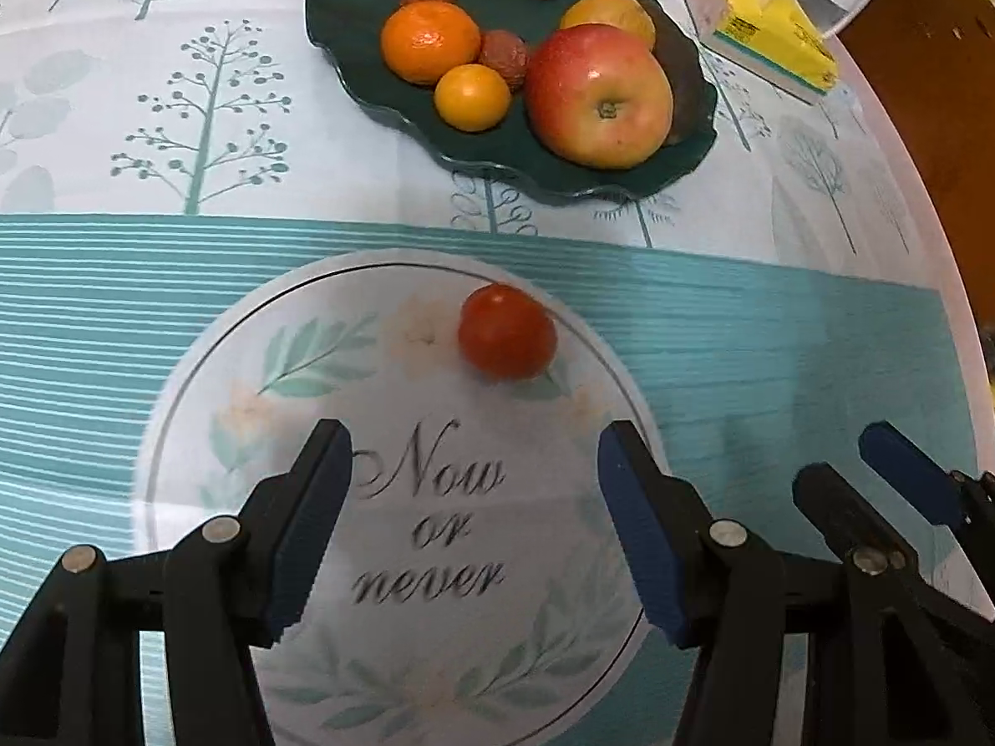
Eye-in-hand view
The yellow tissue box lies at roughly 31.3 centimeters from the camera.
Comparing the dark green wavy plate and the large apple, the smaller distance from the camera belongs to the large apple.
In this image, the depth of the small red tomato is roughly 17.6 centimeters.
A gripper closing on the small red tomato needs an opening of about 3.6 centimeters.
